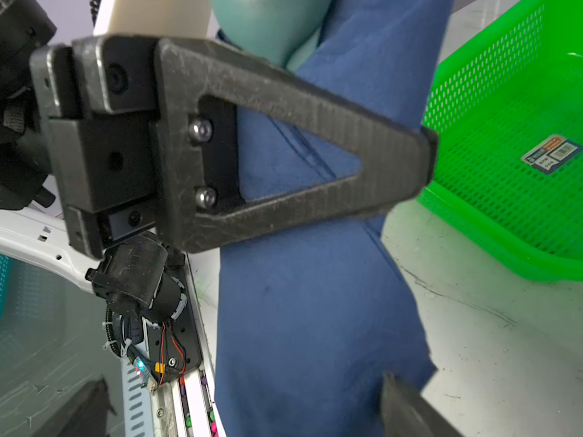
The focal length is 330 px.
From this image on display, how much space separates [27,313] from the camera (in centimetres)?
51.9

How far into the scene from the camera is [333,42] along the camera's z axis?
91 millimetres

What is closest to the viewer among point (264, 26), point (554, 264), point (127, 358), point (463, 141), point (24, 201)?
point (264, 26)

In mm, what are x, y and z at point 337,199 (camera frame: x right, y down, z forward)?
(12, -5, 94)

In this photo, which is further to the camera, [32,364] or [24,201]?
[32,364]

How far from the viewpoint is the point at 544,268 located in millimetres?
310

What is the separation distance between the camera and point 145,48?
0.296ft

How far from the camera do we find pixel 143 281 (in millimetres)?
348

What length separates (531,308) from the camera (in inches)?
14.88

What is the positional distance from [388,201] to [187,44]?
70mm

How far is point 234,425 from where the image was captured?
0.13 meters

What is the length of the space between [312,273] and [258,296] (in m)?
0.02

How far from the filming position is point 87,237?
0.321 feet

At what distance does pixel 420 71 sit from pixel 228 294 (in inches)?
3.56

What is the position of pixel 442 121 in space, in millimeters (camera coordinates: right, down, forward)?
(200, -124, 481)

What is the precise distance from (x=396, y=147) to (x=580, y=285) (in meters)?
0.40

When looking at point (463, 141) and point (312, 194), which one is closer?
point (312, 194)

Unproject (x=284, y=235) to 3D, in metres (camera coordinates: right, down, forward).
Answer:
(-0.003, 0.005, 0.107)

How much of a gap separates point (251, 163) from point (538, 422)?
1.192 ft

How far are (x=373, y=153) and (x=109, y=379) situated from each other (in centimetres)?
49.2

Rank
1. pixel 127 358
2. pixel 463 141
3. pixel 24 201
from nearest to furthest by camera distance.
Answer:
1. pixel 24 201
2. pixel 127 358
3. pixel 463 141

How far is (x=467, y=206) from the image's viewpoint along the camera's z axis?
1.123 feet
